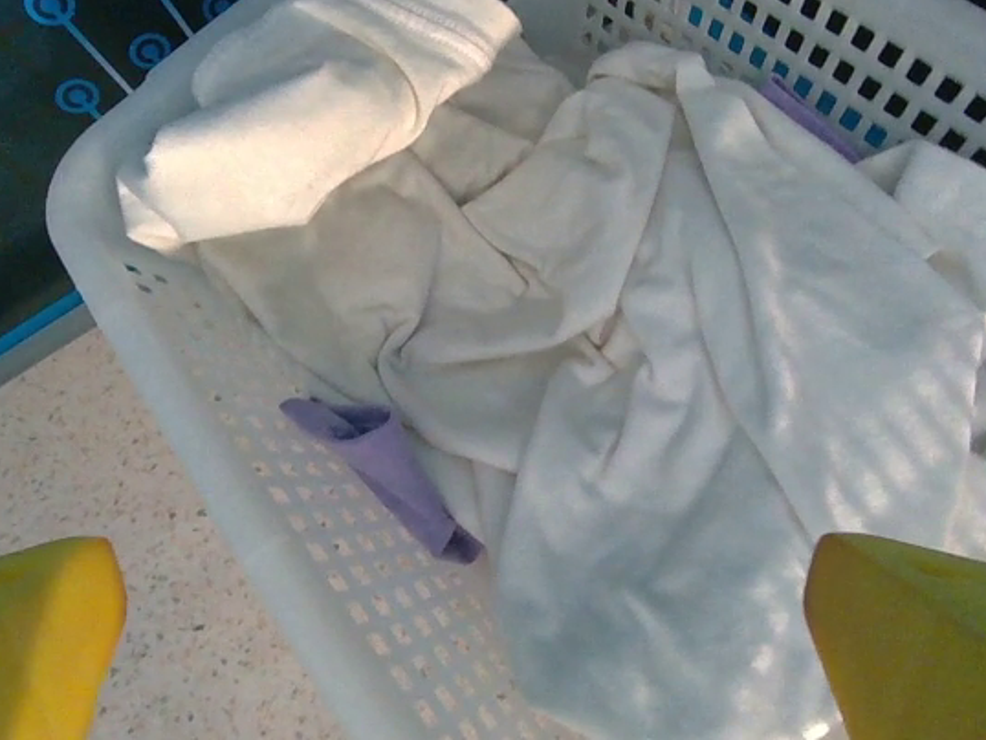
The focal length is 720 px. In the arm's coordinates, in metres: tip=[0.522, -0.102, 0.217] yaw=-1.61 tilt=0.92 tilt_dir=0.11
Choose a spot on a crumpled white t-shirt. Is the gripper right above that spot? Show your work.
Crumpled white t-shirt: at (724, 358)
Going straight down, the gripper lands at: (555, 614)
Error right in the picture ≈ 0.059 m
Error up in the picture ≈ 0.072 m
Picture right, in the arm's axes = (cos(yaw), sin(yaw)) = (cos(-1.61), sin(-1.61)) = (-0.039, -0.999)
Picture up, in the arm's axes = (-sin(yaw), cos(yaw)) = (0.999, -0.039)
Move = error right × picture right + error up × picture up = 0.059 × (-0.039, -0.999) + 0.072 × (0.999, -0.039) = (0.070, -0.062) m
Goal = tip + move = (0.522, -0.102) + (0.070, -0.062) = (0.592, -0.164) m
Distance to move = √(0.070² + (-0.062)²) = 0.094 m
Lined up (within 0.02 m)? 0.094 ≥ 0.02, so no
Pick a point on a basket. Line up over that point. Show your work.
Basket: at (140, 253)
Going straight down, the gripper lands at: (555, 614)
Error right in the picture ≈ -0.132 m
Error up in the picture ≈ 0.116 m
Picture right, in the arm's axes = (cos(yaw), sin(yaw)) = (cos(-1.61), sin(-1.61)) = (-0.039, -0.999)
Picture up, in the arm's axes = (-sin(yaw), cos(yaw)) = (0.999, -0.039)
Move = error right × picture right + error up × picture up = -0.132 × (-0.039, -0.999) + 0.116 × (0.999, -0.039) = (0.121, 0.127) m
Goal = tip + move = (0.522, -0.102) + (0.121, 0.127) = (0.643, 0.025) m
Distance to move = √(0.121² + 0.127²) = 0.175 m
Lined up already (within 0.02 m)? 0.175 ≥ 0.02, so no
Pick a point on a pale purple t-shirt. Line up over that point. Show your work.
Pale purple t-shirt: at (385, 455)
Going straight down, the gripper lands at: (555, 614)
Error right in the picture ≈ -0.053 m
Error up in the picture ≈ 0.050 m
Picture right, in the arm's axes = (cos(yaw), sin(yaw)) = (cos(-1.61), sin(-1.61)) = (-0.039, -0.999)
Picture up, in the arm's axes = (-sin(yaw), cos(yaw)) = (0.999, -0.039)
Move = error right × picture right + error up × picture up = -0.053 × (-0.039, -0.999) + 0.050 × (0.999, -0.039) = (0.052, 0.051) m
Goal = tip + move = (0.522, -0.102) + (0.052, 0.051) = (0.574, -0.051) m
Distance to move = √(0.052² + 0.051²) = 0.073 m
Lined up already (within 0.02 m)? 0.073 ≥ 0.02, so no
